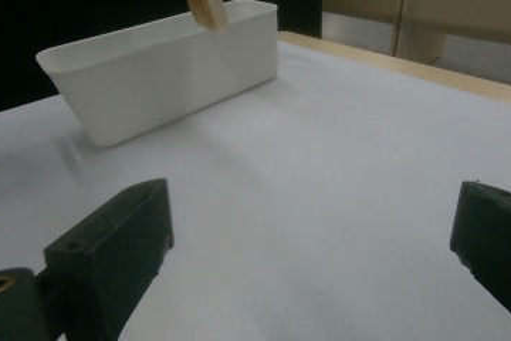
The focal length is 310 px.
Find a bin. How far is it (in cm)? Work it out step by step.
Pixel: (166, 63)
Edges: (66, 102), (278, 29)
Size in pixels = sqrt((278 - 66)**2 + (102 - 29)**2) = 224 px
True size ~ 26.5 cm
Distance from the camera = focal length * true size / size in pixels = 310 * 26.5 / 224 = 36.7 cm
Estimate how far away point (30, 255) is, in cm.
24.6
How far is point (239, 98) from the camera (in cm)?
42.1
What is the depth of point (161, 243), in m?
0.081
